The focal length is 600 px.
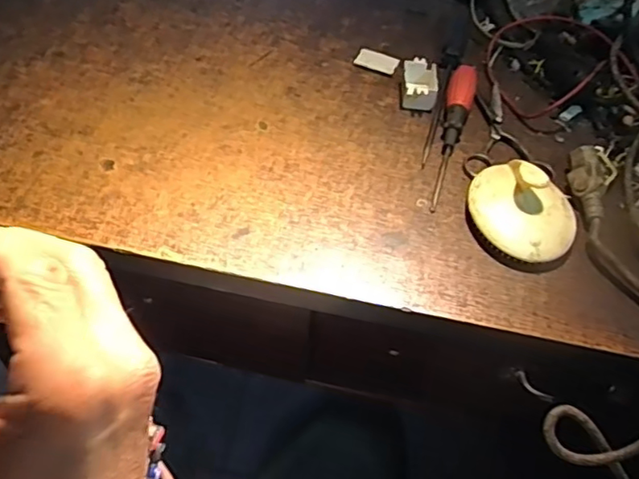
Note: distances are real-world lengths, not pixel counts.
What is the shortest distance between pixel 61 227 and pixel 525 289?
32.6cm

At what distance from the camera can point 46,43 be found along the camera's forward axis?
55.1cm

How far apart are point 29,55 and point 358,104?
298 millimetres

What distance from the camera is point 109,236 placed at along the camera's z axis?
16.24 inches

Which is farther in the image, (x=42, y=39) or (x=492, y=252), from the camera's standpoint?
(x=42, y=39)

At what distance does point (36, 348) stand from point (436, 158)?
371mm

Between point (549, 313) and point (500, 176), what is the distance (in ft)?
0.388

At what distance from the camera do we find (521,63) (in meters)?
0.602

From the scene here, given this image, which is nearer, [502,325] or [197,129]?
[502,325]

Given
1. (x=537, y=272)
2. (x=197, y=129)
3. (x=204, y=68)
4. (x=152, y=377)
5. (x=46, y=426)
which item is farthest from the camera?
(x=204, y=68)

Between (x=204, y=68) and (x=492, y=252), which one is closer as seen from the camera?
(x=492, y=252)

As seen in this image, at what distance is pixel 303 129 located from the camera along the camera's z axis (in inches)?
20.02

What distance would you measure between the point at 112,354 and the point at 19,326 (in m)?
0.032

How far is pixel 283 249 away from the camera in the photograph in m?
0.418

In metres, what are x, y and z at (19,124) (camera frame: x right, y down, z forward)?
(-0.239, -0.092, 0.477)

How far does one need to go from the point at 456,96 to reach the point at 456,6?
0.663ft

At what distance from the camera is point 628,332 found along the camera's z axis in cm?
40.5

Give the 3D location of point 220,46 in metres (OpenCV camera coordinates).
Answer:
(-0.094, -0.185, 0.574)

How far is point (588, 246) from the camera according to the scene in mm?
445

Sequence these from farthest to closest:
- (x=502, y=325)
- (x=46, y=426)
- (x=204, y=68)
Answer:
(x=204, y=68) → (x=502, y=325) → (x=46, y=426)

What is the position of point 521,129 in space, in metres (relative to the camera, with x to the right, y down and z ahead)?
(0.180, -0.098, 0.536)

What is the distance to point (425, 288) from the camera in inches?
16.05

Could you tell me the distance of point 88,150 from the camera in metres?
0.464
